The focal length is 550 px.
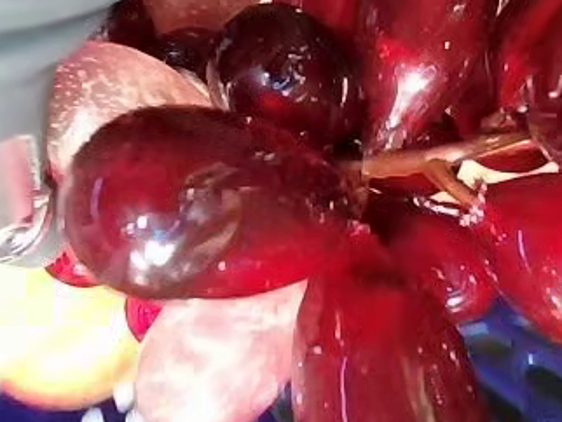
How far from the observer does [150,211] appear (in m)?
0.068

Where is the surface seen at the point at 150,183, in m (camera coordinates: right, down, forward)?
(-0.015, -0.003, 0.068)

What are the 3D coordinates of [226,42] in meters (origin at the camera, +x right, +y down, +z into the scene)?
(-0.008, -0.026, 0.084)

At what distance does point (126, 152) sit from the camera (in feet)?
0.226

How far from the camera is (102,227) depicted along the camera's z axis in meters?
0.071

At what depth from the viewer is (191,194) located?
0.068 metres

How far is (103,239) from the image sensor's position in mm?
71

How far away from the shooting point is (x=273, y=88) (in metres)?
0.079

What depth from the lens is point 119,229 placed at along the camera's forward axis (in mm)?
70

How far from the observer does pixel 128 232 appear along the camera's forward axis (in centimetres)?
6.9

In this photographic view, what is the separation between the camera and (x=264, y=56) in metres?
0.079

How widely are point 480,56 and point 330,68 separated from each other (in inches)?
0.85

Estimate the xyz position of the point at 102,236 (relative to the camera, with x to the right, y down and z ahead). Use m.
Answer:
(-0.022, 0.003, 0.071)
